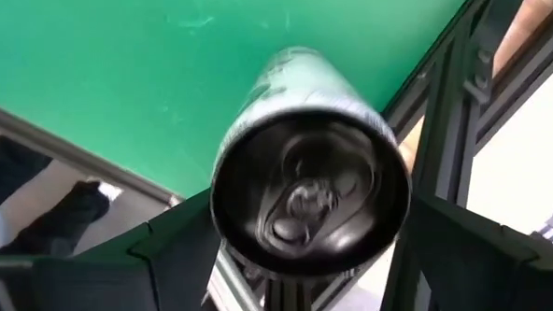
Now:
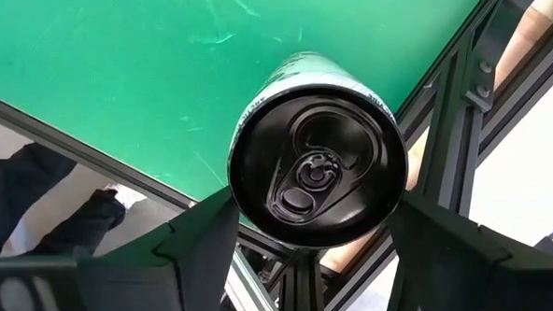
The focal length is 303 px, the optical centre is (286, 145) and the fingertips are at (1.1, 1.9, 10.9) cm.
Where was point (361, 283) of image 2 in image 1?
[347, 281]
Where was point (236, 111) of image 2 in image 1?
[221, 99]
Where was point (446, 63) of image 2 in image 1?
[441, 52]
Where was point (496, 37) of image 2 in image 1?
[495, 24]
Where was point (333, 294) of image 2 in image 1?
[319, 293]
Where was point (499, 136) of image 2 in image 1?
[498, 123]
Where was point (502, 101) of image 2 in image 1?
[500, 89]
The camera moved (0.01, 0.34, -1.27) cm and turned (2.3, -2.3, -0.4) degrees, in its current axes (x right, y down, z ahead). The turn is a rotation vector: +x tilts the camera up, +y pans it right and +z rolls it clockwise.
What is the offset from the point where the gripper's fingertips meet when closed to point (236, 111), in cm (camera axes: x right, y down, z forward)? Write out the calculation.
In image 1: (221, 99)
Lens distortion: small
With the camera's turn undone = (221, 99) rotated by (-2.3, 2.3, 0.4) degrees = (234, 111)
Disparity in x = 234 − 236 = -2 px, too small to triangulate
Depth by eye ≈ 24.0 cm
Right of the camera = (x − centre x) × depth / focal length = (236 − 286) × 24.0 / 303 = -4.0 cm
Down from the camera = (y − centre y) × depth / focal length = (111 − 145) × 24.0 / 303 = -2.7 cm
From the fingertips = (right, down, depth) − fingertips = (-4.0, -2.7, 24.0) − (1.1, 1.9, 10.9) = (-5.1, -4.6, 13.1) cm
Between the fingers? no
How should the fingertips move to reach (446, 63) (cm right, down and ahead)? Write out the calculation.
In image 1: (441, 52)
Lens distortion: small
With the camera's turn undone = (441, 52) rotated by (-2.3, 2.3, 0.4) degrees = (455, 64)
Disparity in x = 455 − 446 = 9 px, too small to triangulate
Depth by eye ≈ 19.9 cm
Right of the camera ≈ 10.7 cm
Down from the camera ≈ -5.5 cm
From the fingertips = (right, down, depth) − fingertips = (10.7, -5.5, 19.9) − (1.1, 1.9, 10.9) = (9.6, -7.4, 9.0) cm
Between the fingers? no
